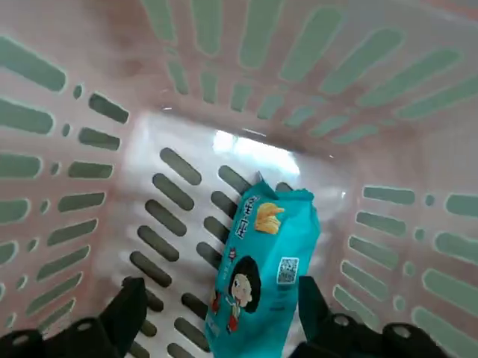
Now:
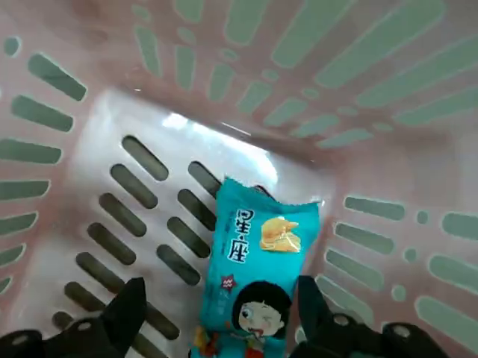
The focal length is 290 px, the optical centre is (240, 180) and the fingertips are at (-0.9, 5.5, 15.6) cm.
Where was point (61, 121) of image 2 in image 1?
[111, 143]
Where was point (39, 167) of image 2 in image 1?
[97, 181]
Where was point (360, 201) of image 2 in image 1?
[376, 189]
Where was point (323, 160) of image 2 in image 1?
[341, 155]
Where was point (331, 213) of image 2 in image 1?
[351, 203]
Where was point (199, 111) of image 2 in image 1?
[225, 121]
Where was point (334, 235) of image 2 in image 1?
[356, 222]
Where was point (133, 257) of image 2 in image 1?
[176, 254]
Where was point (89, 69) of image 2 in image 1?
[129, 96]
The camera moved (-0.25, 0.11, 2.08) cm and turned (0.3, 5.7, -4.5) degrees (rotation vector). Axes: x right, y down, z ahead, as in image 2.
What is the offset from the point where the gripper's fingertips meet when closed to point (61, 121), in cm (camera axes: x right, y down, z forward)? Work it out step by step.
Same point in image 1: (111, 143)
Lens distortion: small, but there's too little parallax to triangulate reliably
Depth by eye ≈ 14.0 cm
Right of the camera = (x − centre x) × depth ÷ focal length = (61 − 240) × 14.0 ÷ 290 = -8.6 cm
Down from the camera = (y − centre y) × depth ÷ focal length = (121 − 180) × 14.0 ÷ 290 = -2.8 cm
From the fingertips = (right, down, depth) − fingertips = (-8.6, -2.8, 14.0) − (-0.9, 5.5, 15.6) = (-7.7, -8.3, -1.6) cm
Between the fingers? no
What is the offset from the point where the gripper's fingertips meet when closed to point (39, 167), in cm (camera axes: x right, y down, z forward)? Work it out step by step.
Same point in image 1: (97, 181)
Lens distortion: small, but there's too little parallax to triangulate reliably
Depth by eye ≈ 13.6 cm
Right of the camera = (x − centre x) × depth ÷ focal length = (39 − 240) × 13.6 ÷ 290 = -9.4 cm
Down from the camera = (y − centre y) × depth ÷ focal length = (167 − 180) × 13.6 ÷ 290 = -0.6 cm
From the fingertips = (right, down, depth) − fingertips = (-9.4, -0.6, 13.6) − (-0.9, 5.5, 15.6) = (-8.5, -6.1, -2.0) cm
Between the fingers? no
